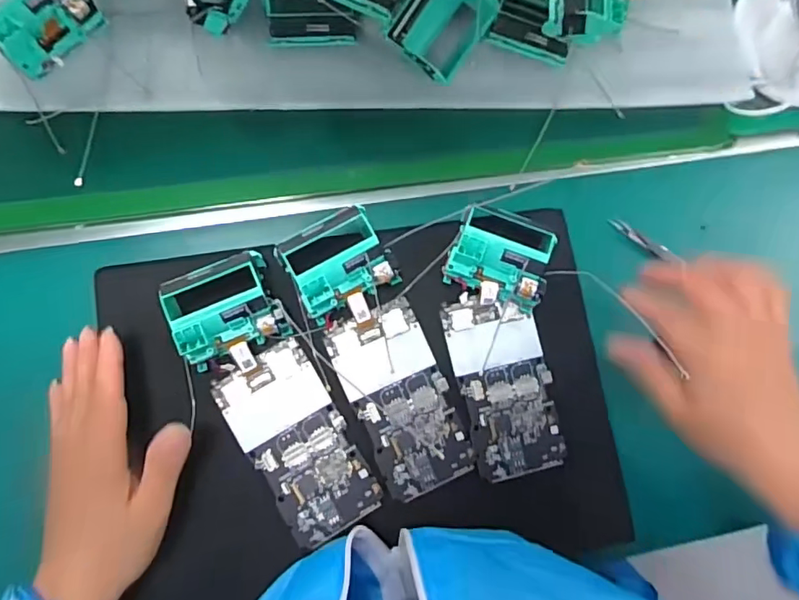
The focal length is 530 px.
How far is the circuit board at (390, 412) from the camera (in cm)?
37.0
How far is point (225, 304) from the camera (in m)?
0.333
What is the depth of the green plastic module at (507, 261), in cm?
37.5
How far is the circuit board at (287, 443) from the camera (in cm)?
35.8
